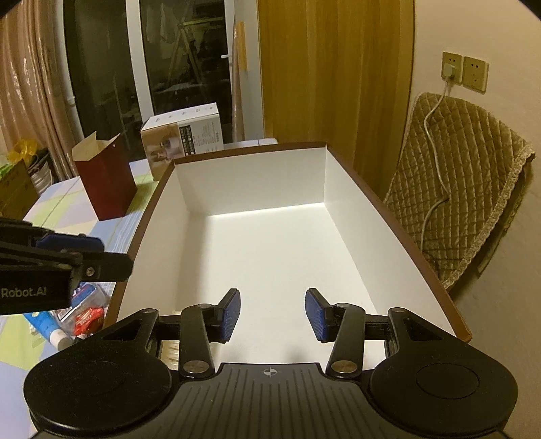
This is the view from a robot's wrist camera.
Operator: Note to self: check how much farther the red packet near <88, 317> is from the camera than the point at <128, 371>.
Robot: Roughly 0.189 metres farther from the camera.
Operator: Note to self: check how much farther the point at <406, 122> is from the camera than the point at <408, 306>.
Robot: Roughly 0.547 metres farther from the camera.
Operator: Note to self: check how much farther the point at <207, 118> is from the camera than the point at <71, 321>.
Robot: Roughly 0.251 metres farther from the camera.
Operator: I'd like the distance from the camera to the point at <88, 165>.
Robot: It's about 0.371 metres away.
